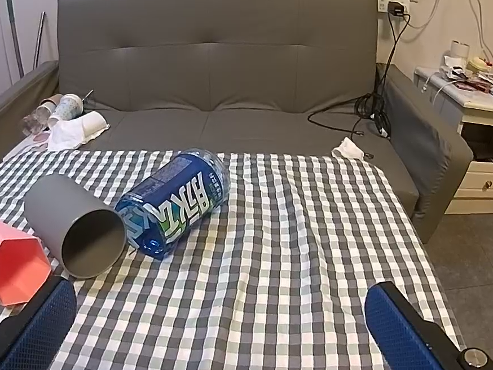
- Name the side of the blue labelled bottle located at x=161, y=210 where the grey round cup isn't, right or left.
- Right
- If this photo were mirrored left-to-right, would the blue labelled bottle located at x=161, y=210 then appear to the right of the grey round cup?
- No
